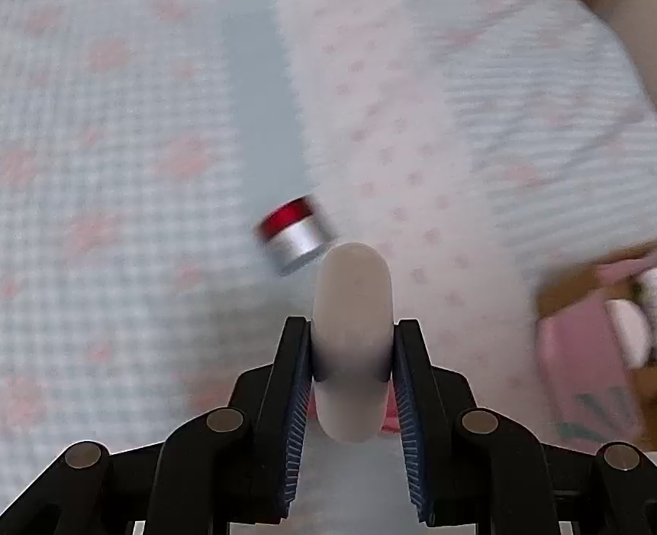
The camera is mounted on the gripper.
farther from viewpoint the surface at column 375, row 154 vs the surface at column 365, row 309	the surface at column 375, row 154
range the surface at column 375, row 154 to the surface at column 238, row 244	169 mm
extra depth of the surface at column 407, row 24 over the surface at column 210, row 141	117 mm
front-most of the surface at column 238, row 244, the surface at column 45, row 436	the surface at column 45, row 436
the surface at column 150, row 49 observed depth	443 mm
